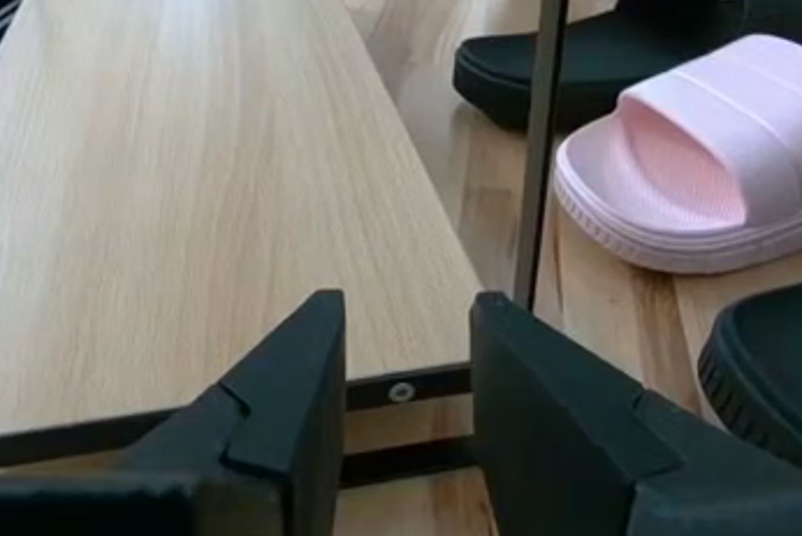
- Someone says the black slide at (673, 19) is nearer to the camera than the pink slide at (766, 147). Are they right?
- No
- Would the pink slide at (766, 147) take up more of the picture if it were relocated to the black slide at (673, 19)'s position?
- No
